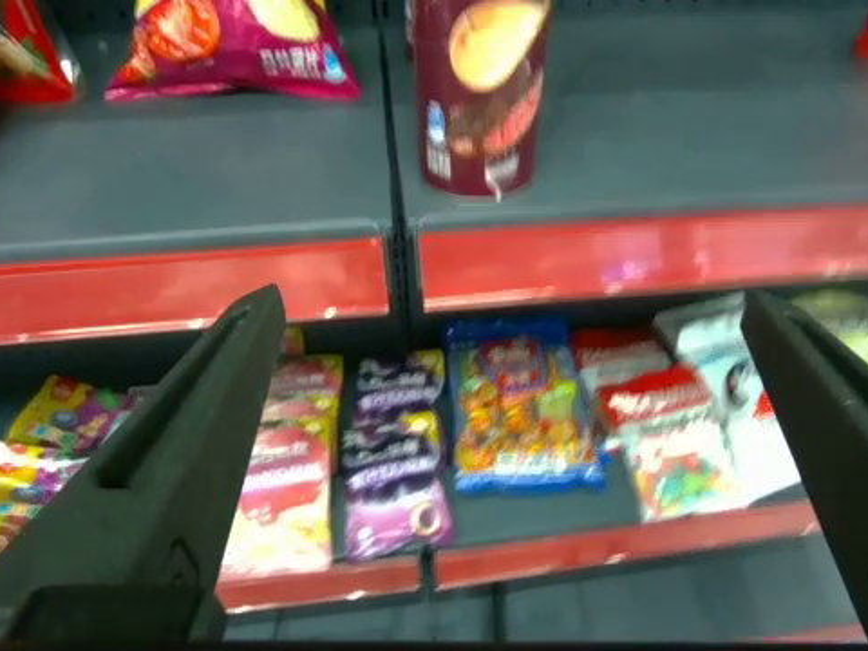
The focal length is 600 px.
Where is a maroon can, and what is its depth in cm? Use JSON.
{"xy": [480, 37], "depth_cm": 26.2}
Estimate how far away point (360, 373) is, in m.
0.732
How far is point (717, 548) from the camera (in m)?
0.684
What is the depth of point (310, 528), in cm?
60.6
